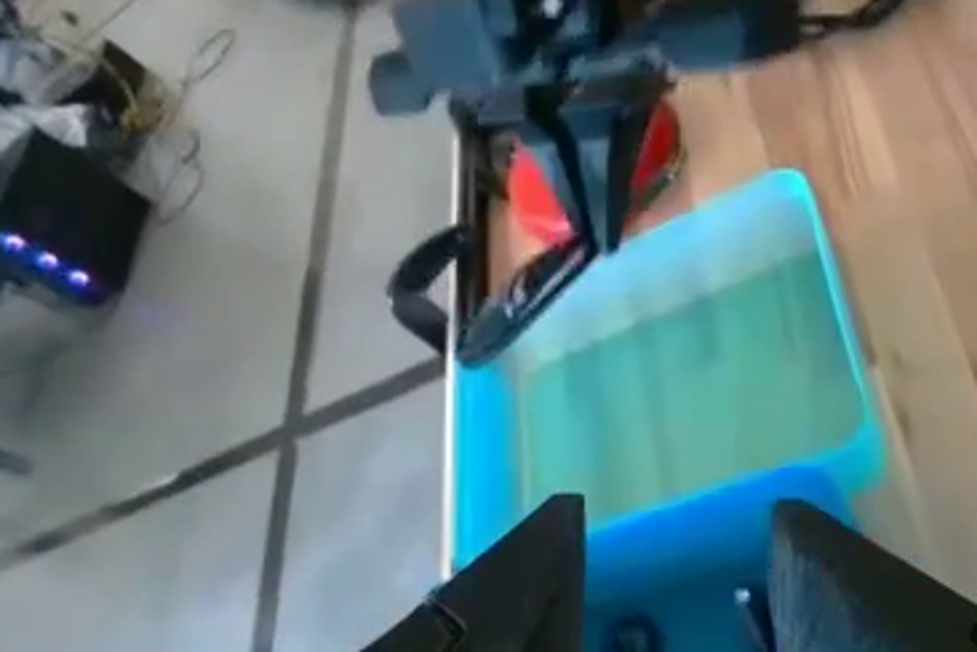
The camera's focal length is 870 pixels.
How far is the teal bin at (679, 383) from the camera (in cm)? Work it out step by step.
Physical size ≈ 25.6 cm
Opposite edges: (459, 400), (849, 325)
Size in the image = sqrt((849 - 459)^2 + (400 - 325)^2) = 397 px
Distance from the camera = focal length * physical size / size in the image = 870 * 25.6 / 397 = 56.1 cm
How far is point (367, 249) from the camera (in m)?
2.58
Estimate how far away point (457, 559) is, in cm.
51.6
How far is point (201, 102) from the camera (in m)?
3.90
